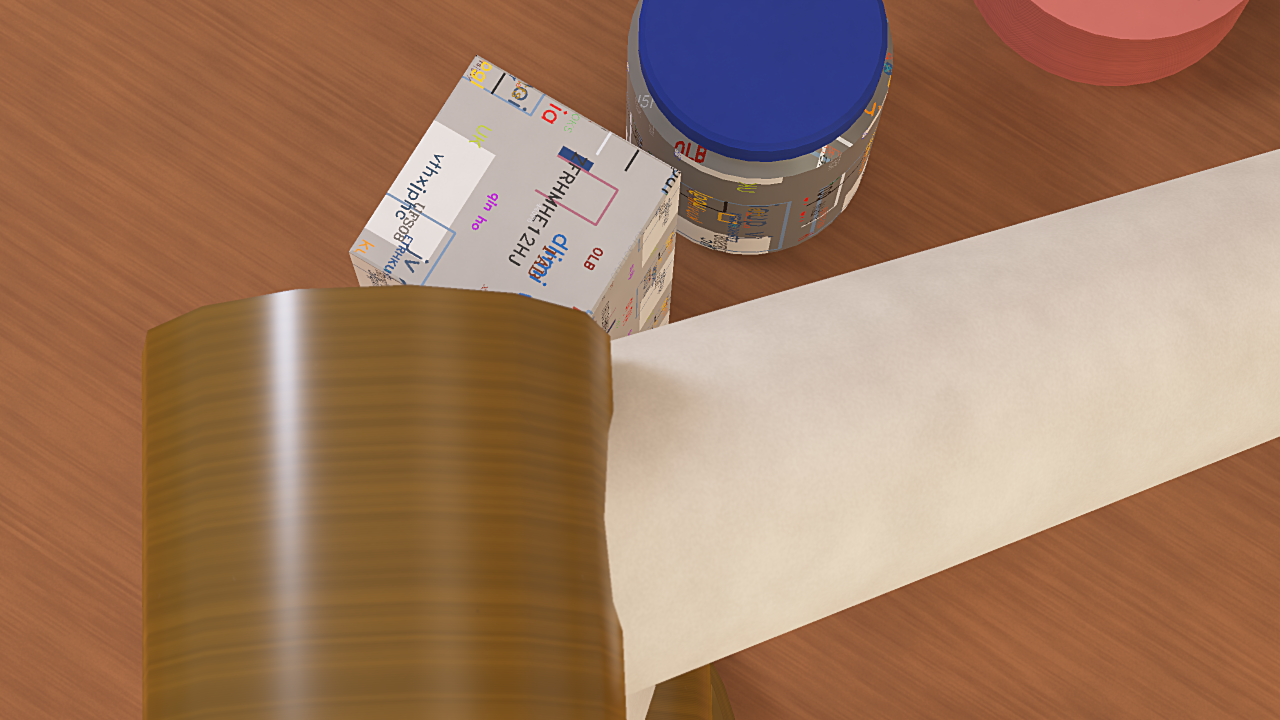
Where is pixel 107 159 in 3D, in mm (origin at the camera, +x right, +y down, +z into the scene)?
(-188, -71, 995)

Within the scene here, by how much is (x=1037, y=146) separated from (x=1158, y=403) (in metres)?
0.332

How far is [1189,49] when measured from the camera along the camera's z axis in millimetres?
982

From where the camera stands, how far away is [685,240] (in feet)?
3.248

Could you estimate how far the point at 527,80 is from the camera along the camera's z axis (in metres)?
1.003

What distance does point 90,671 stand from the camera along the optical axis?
3.124 feet

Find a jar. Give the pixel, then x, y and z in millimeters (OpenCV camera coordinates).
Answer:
[758, 111], at (37, -78, 881)

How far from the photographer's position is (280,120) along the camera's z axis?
0.999m

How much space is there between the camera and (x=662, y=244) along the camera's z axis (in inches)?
33.55

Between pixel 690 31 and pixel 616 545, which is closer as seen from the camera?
pixel 616 545

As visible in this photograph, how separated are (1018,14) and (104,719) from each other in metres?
0.395

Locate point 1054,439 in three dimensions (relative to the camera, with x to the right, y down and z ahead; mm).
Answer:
(96, 18, 654)

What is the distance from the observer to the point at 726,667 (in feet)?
3.133

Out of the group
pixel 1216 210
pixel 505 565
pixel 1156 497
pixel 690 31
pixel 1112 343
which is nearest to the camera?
pixel 505 565

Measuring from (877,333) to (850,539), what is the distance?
0.049 meters

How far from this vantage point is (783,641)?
3.140ft

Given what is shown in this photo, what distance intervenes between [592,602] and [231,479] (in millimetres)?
74

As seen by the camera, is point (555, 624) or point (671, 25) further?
point (671, 25)
